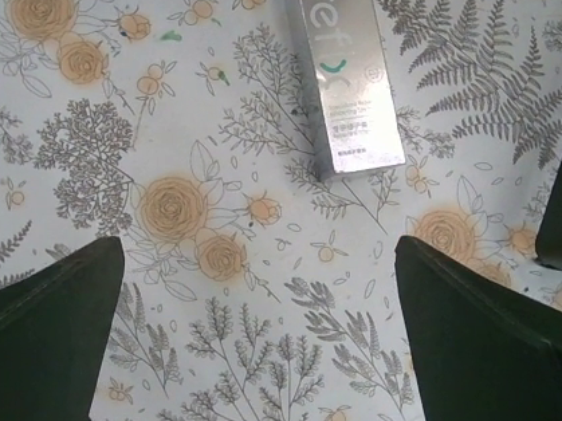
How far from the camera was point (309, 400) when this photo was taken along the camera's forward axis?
12.73 inches

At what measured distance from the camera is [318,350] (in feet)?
1.069

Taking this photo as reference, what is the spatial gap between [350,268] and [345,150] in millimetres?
78

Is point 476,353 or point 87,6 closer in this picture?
point 476,353

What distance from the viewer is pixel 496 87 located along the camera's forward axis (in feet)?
1.160

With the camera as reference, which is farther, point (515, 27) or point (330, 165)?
point (515, 27)

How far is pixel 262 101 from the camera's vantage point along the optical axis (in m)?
0.329

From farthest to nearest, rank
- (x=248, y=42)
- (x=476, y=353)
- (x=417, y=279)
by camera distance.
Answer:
(x=248, y=42)
(x=417, y=279)
(x=476, y=353)

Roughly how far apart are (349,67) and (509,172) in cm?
13.5

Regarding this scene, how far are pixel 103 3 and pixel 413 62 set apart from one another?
0.202m

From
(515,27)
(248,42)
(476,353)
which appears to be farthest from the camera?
(515,27)

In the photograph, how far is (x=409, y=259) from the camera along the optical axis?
5.40 inches

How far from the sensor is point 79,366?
11.5 cm

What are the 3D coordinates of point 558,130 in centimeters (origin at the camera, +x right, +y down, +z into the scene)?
(18.8, -5.4, 35.9)

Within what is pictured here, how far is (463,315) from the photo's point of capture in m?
0.101

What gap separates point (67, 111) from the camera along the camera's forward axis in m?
0.310

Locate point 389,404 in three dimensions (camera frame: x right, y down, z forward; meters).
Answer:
(0.066, 0.118, 0.331)

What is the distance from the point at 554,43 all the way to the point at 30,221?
36.2cm

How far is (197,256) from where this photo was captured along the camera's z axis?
318 millimetres

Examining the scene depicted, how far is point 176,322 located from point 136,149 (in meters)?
0.106

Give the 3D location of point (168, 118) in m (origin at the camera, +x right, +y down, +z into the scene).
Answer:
(-0.069, -0.056, 0.319)

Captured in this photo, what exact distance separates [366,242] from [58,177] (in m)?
0.192

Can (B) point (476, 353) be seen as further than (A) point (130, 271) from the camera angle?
No
